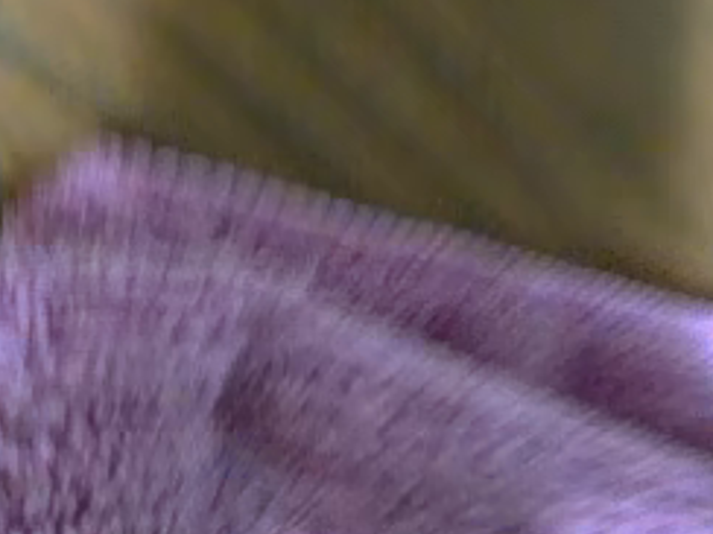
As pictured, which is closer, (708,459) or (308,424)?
(308,424)

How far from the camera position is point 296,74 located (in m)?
0.111

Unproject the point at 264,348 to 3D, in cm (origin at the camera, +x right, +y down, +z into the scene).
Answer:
(-1.1, 1.0, 11.4)

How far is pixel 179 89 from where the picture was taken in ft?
0.343

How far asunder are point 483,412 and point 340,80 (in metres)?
0.049

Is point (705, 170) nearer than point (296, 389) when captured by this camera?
No

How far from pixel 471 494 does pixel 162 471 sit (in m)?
0.044

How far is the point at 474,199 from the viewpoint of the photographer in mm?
125

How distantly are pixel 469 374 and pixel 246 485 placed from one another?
0.034 meters

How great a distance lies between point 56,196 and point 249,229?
2.2 centimetres

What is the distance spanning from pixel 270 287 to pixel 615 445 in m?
0.061

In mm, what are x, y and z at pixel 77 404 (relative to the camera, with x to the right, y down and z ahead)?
(-31, 15, 105)

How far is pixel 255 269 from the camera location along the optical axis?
0.369ft

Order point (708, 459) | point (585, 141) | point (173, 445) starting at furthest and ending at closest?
point (708, 459) > point (585, 141) > point (173, 445)

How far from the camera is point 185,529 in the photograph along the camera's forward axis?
0.113 m

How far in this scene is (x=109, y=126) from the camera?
0.102 metres

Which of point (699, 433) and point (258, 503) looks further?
point (699, 433)

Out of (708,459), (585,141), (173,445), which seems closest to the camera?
(173,445)

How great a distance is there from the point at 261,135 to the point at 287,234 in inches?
0.48

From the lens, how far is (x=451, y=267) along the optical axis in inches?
4.93

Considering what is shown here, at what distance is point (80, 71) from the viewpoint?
100 mm

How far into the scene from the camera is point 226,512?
115 millimetres

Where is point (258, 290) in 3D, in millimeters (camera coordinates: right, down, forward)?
(-12, 3, 113)
